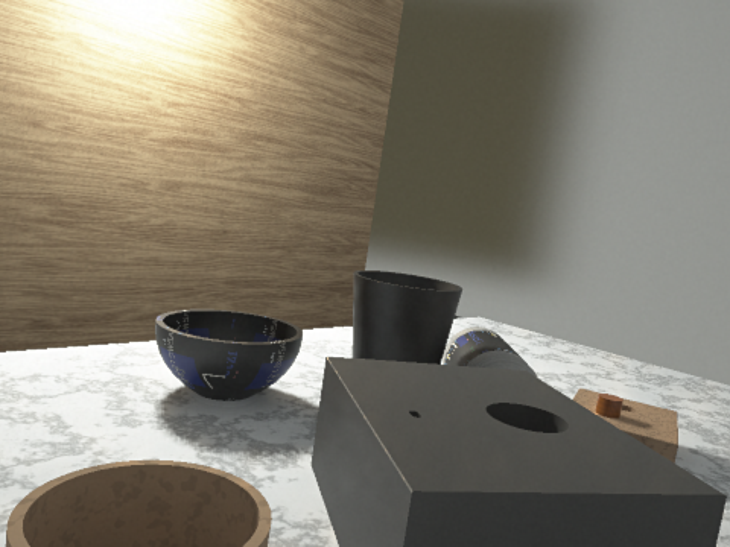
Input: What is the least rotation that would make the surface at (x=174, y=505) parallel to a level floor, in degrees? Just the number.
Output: 88
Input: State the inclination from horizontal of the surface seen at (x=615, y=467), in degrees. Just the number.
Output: 0
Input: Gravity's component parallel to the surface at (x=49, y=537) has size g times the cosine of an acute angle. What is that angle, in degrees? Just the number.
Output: 2
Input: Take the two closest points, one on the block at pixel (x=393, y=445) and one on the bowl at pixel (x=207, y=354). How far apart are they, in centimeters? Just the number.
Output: 8
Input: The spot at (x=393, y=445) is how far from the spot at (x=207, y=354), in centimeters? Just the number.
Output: 22
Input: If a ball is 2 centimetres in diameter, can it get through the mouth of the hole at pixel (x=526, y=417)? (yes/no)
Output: yes
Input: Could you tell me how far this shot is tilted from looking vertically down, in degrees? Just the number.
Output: 83
